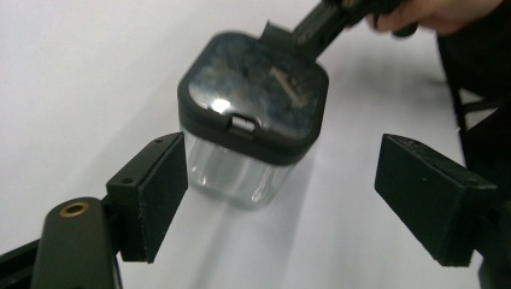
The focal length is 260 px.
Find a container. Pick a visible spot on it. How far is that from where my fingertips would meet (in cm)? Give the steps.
Where the fingertips would meet: at (278, 149), depth ≈ 11.2 cm
Container: at (252, 88), depth ≈ 13.8 cm
Forward = object depth − fingertip depth = 13.8 − 11.2 = 2.6 cm
Right of the fingertips ≈ -1.2 cm
Down from the fingertips ≈ -3.2 cm
Straight-line distance = √(forward² + right² + down²) = √(2.6² + (-1.2)² + (-3.2)²) = 4.3 cm
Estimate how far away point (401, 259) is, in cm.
19.0
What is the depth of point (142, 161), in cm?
7.9
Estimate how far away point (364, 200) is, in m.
0.212
